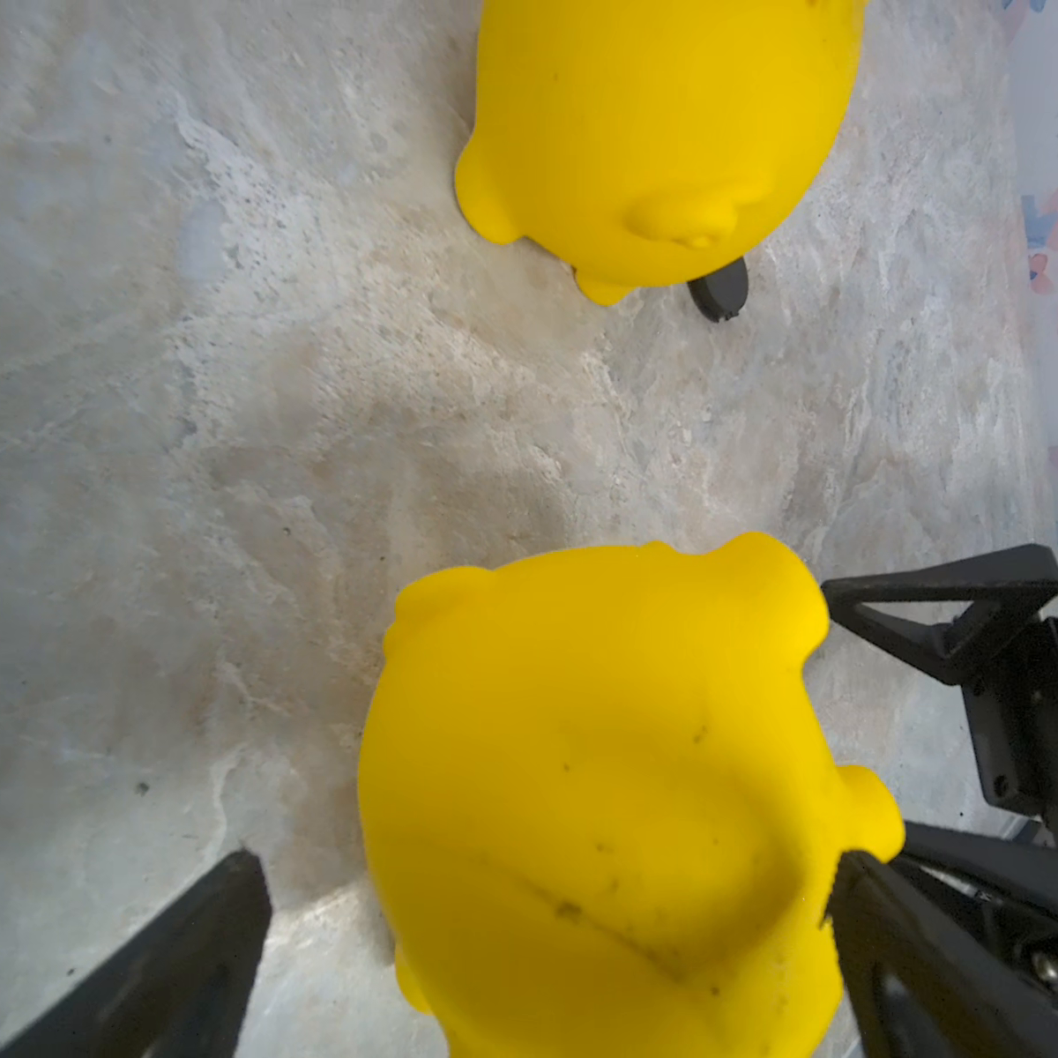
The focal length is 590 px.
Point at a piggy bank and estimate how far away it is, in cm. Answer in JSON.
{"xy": [656, 112], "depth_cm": 13.1}
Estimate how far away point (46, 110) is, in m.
0.125
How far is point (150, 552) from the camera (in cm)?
13.2
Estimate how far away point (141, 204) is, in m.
0.134
